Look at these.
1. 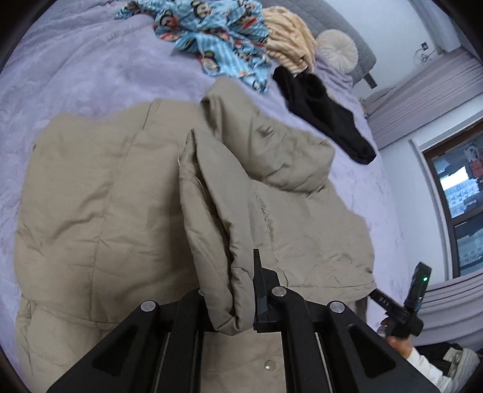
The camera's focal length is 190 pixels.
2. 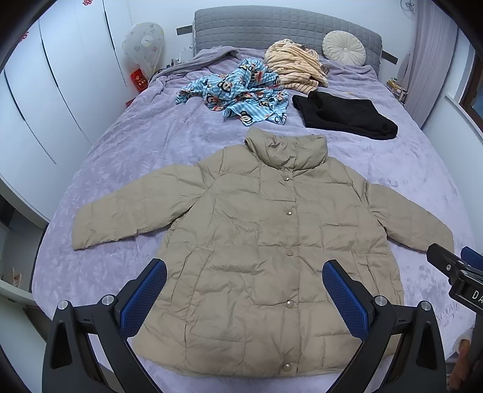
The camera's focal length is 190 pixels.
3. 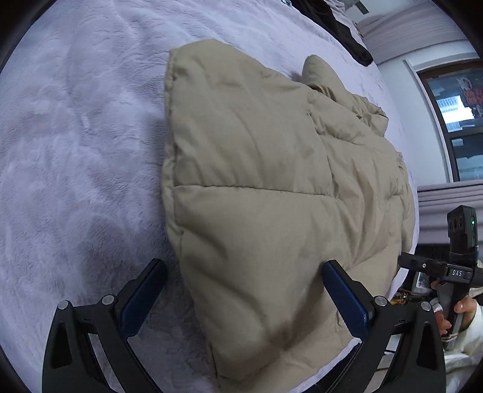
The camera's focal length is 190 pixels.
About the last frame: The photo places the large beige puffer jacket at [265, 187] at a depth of 0.09 m.
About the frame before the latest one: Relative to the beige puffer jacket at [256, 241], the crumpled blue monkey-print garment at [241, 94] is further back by 0.28 m.
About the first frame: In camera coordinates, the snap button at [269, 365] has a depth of 0.15 m.
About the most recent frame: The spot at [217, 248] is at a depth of 0.07 m.
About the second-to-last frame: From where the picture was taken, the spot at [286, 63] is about 0.78 m away.
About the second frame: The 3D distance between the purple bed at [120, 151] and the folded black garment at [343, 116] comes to 0.87 m.
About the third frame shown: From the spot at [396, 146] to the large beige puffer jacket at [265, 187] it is 0.73 m.
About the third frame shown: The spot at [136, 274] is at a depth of 0.10 m.
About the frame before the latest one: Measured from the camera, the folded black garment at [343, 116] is 0.61 m away.
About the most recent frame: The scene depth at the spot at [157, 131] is 0.12 m.
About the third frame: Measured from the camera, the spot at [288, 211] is 0.09 m away.
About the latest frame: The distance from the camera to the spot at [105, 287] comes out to 0.09 m.
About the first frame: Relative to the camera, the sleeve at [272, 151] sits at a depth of 0.23 m.
